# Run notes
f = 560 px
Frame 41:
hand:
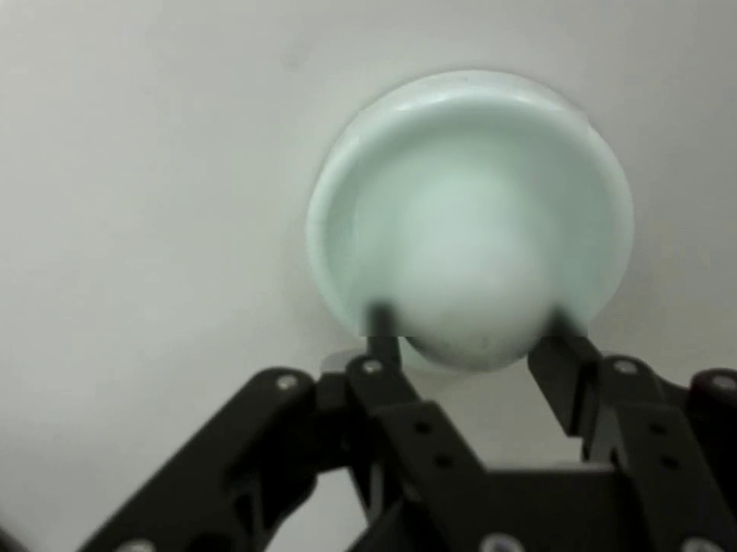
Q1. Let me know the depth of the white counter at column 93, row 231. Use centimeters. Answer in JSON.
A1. {"result_cm": 20.3}

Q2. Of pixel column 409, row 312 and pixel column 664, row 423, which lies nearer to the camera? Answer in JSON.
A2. {"result": "pixel column 664, row 423"}

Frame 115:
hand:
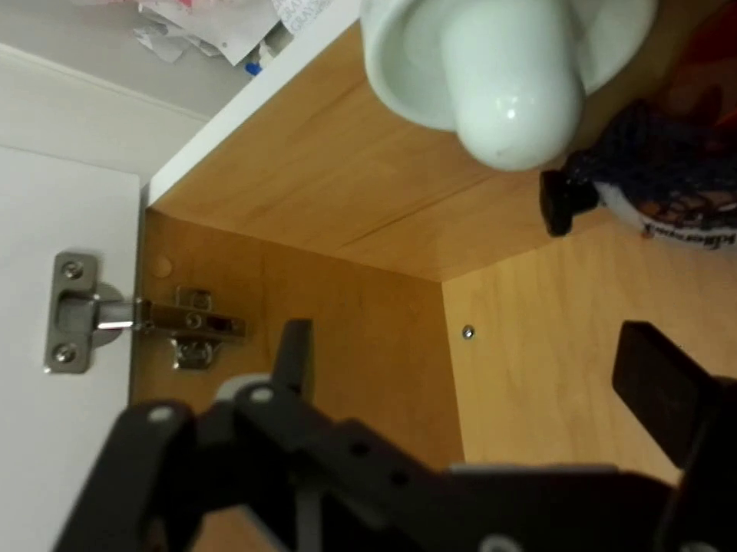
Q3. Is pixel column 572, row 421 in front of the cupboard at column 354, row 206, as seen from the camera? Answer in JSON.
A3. {"result": false}

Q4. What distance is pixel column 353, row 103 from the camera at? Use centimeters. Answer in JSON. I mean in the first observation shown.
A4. {"result_cm": 17.4}

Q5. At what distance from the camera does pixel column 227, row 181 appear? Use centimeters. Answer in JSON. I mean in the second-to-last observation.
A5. {"result_cm": 19.0}

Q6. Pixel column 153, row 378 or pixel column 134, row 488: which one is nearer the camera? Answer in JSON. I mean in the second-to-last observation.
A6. {"result": "pixel column 153, row 378"}

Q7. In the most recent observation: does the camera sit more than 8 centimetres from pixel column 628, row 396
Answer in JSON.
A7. {"result": true}

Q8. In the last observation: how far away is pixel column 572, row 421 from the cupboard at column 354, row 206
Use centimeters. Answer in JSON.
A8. {"result_cm": 23.4}

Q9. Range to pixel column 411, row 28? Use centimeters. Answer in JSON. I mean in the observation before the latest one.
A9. {"result_cm": 16.2}

